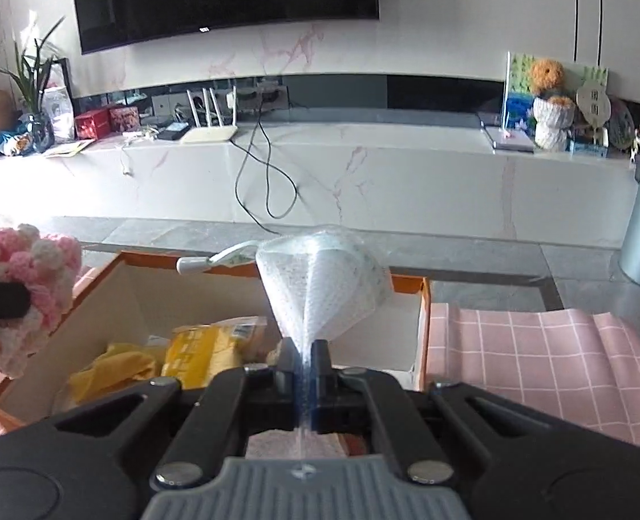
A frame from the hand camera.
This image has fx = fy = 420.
From the camera, how far is the yellow packet near [199, 350]? Reply in plain English.
The yellow packet near [199, 350] sits about 32 cm away.
From the camera, how far is the pink checked tablecloth near [542, 367]? Reply in plain English.
The pink checked tablecloth near [542, 367] sits about 39 cm away.
From the camera, how far is pixel [112, 23]? Reply in plain English.
Pixel [112, 23] sits about 132 cm away.
From the camera, how far is the yellow cloth near [114, 367]? Reply in plain English.
The yellow cloth near [114, 367] sits about 32 cm away.
From the camera, how far is the white TV bench near [314, 173]? Reply in plain English.
The white TV bench near [314, 173] sits about 137 cm away.
From the camera, how far is pixel [512, 169]? Reply in plain English.
Pixel [512, 169] sits about 122 cm away.
From the camera, how far is pixel [77, 203]? Reply in plain English.
164 cm from the camera.
